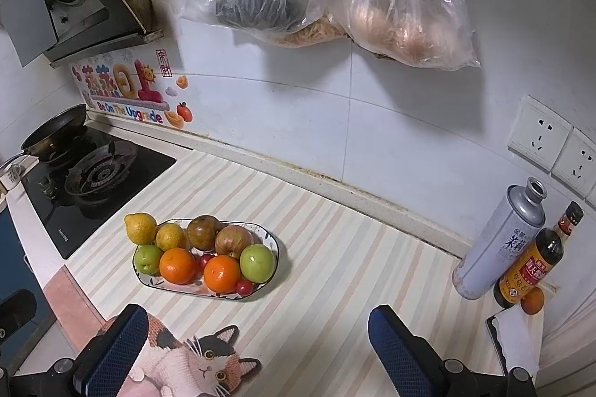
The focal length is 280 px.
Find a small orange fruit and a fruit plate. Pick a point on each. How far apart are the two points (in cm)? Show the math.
Small orange fruit: pixel (178, 265), depth ≈ 44.7 cm
Fruit plate: pixel (262, 237), depth ≈ 50.6 cm
Gap across the image ≈ 14.9 cm
Depth gap = 50.6 - 44.7 = 5.9 cm
Distance = √(gap across the image² + depth gap²) = √(14.9² + 5.9²) = 16.0 cm
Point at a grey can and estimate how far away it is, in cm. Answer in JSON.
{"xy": [469, 275], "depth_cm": 36.4}
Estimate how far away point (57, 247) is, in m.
0.578
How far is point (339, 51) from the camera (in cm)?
34.3
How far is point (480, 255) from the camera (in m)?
0.331
